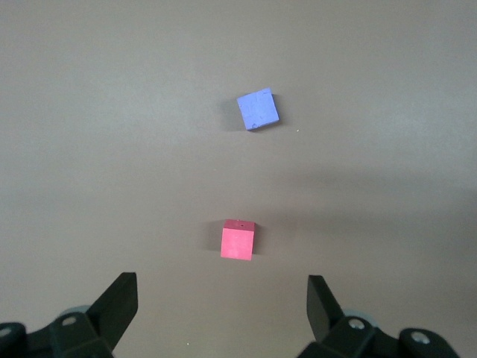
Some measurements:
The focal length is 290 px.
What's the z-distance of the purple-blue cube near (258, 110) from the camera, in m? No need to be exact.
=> Around 0.51 m.
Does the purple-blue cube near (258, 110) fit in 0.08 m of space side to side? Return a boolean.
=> True
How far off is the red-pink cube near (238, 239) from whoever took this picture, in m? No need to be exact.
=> Around 0.55 m.
